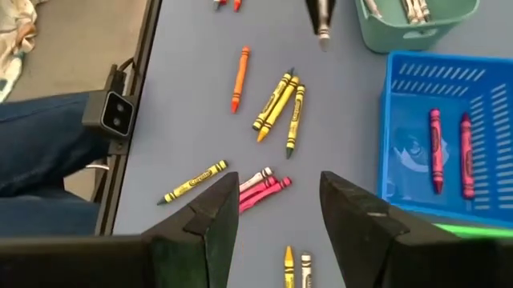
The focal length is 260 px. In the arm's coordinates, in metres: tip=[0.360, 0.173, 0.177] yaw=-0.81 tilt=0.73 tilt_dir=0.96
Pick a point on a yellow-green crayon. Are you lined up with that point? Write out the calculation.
Yellow-green crayon: pixel (218, 167)
Spot straight below the gripper: (293, 217)
Offset right in the picture ≈ -0.081 m
Offset up in the picture ≈ 0.053 m
Picture right, in the arm's axes = (cos(yaw), sin(yaw)) = (cos(-0.81), sin(-0.81)) = (0.689, -0.724)
Picture up, in the arm's axes = (-sin(yaw), cos(yaw)) = (0.724, 0.689)
Move = offset right × picture right + offset up × picture up = -0.081 × (0.689, -0.724) + 0.053 × (0.724, 0.689) = (-0.017, 0.095) m
Goal = tip + move = (0.360, 0.173) + (-0.017, 0.095) = (0.343, 0.268) m
Length of the move = √((-0.017)² + 0.095²) = 0.097 m
Lined up (within 0.02 m)? 0.097 ≥ 0.02, so no
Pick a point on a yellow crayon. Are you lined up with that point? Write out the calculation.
Yellow crayon: pixel (292, 84)
Spot straight below the gripper: (293, 217)
Offset right in the picture ≈ 0.007 m
Offset up in the picture ≈ 0.152 m
Picture right, in the arm's axes = (cos(yaw), sin(yaw)) = (cos(-0.81), sin(-0.81)) = (0.689, -0.724)
Picture up, in the arm's axes = (-sin(yaw), cos(yaw)) = (0.724, 0.689)
Move = offset right × picture right + offset up × picture up = 0.007 × (0.689, -0.724) + 0.152 × (0.724, 0.689) = (0.115, 0.100) m
Goal = tip + move = (0.360, 0.173) + (0.115, 0.100) = (0.475, 0.273) m
Length of the move = √(0.115² + 0.100²) = 0.152 m
Lined up (within 0.02 m)? 0.152 ≥ 0.02, so no
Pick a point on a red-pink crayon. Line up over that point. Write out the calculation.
Red-pink crayon: pixel (437, 167)
Spot straight below the gripper: (293, 217)
Offset right in the picture ≈ 0.145 m
Offset up in the picture ≈ 0.047 m
Picture right, in the arm's axes = (cos(yaw), sin(yaw)) = (cos(-0.81), sin(-0.81)) = (0.689, -0.724)
Picture up, in the arm's axes = (-sin(yaw), cos(yaw)) = (0.724, 0.689)
Move = offset right × picture right + offset up × picture up = 0.145 × (0.689, -0.724) + 0.047 × (0.724, 0.689) = (0.134, -0.073) m
Goal = tip + move = (0.360, 0.173) + (0.134, -0.073) = (0.494, 0.100) m
Length of the move = √(0.134² + (-0.073)²) = 0.153 m
Lined up to begin with (within 0.02 m)? 0.153 ≥ 0.02, so no
